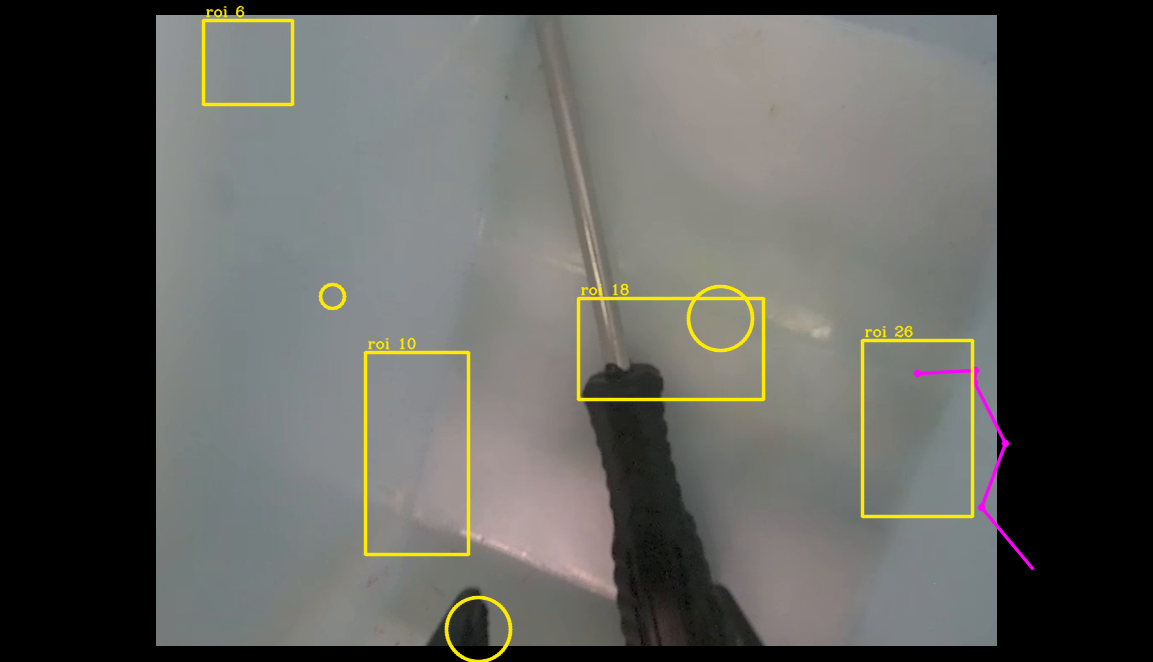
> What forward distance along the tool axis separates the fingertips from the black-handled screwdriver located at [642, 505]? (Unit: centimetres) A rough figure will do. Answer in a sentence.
Moving straight along its axis, the tool tip reaches the level of the black-handled screwdriver located at [642, 505] after 2 cm.
